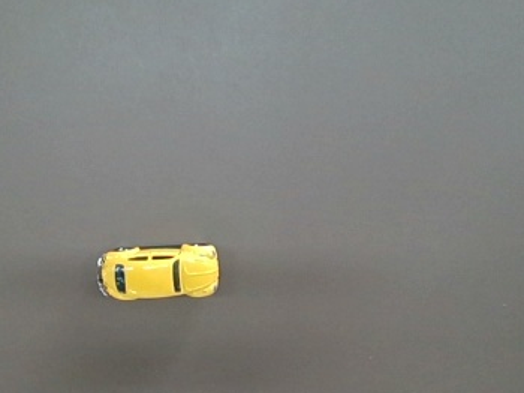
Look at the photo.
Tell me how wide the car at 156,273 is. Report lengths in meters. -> 0.044 metres
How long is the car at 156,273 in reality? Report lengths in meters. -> 0.109 metres
